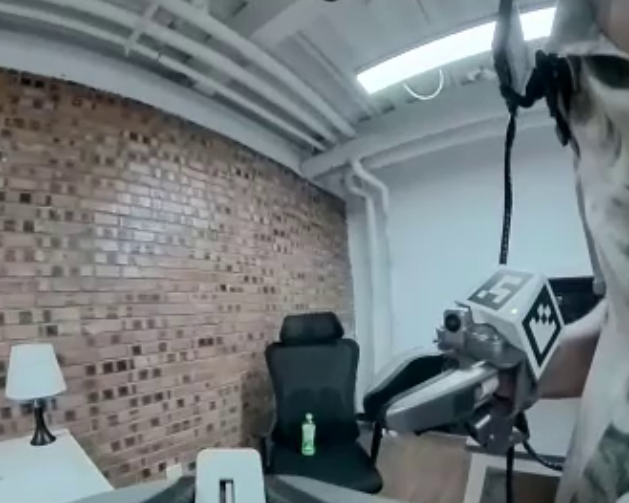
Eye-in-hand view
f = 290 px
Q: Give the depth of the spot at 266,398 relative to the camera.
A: 5.4 feet
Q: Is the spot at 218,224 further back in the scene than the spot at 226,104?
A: no
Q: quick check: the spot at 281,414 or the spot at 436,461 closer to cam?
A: the spot at 281,414
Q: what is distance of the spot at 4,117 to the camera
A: 2.5 feet
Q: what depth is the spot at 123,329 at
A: 3.2 feet
